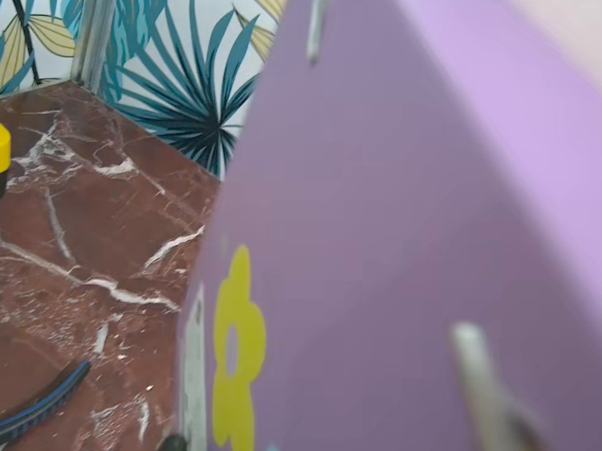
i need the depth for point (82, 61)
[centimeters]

72.2 centimeters

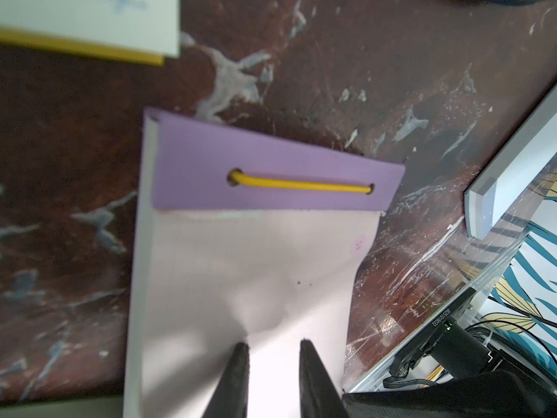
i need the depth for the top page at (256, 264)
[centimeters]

8.1 centimeters

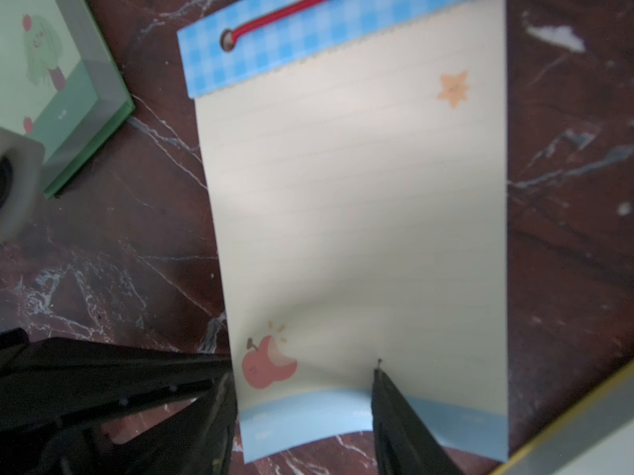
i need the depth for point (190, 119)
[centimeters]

11.2 centimeters

